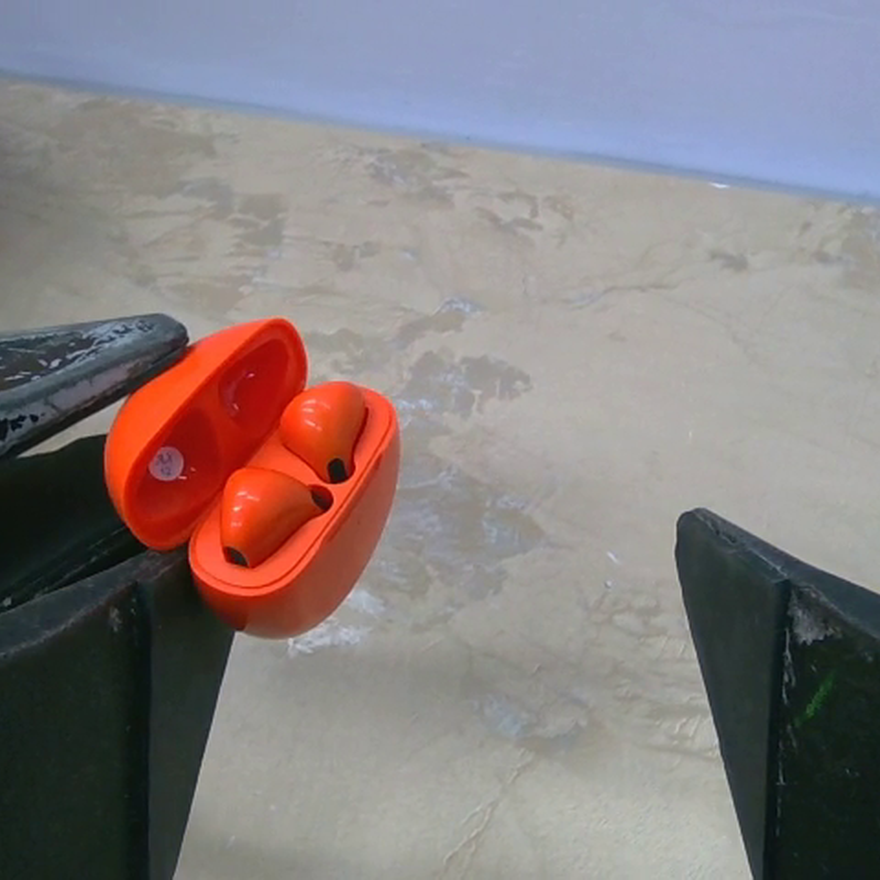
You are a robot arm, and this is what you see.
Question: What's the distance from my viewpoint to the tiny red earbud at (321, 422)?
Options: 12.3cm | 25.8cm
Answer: 12.3cm

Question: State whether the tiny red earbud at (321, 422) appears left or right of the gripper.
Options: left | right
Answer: left

